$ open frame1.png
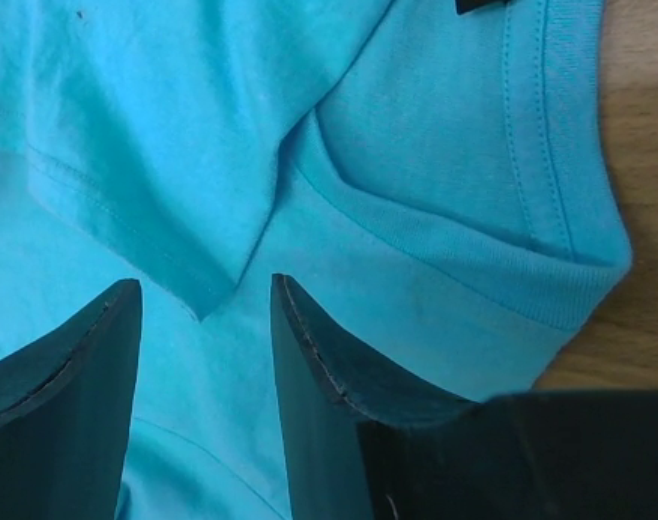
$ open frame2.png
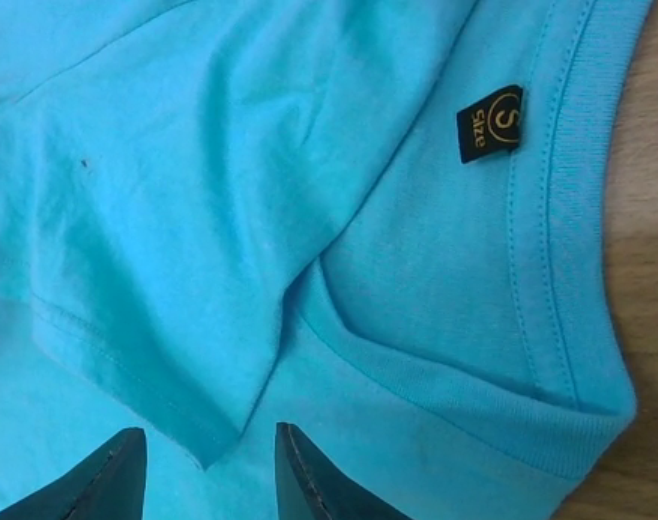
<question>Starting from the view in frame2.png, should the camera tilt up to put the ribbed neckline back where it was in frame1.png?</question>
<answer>No</answer>
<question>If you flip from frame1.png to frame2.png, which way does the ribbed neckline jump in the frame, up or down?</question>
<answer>Down</answer>
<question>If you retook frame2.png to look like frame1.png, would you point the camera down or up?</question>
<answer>Down</answer>
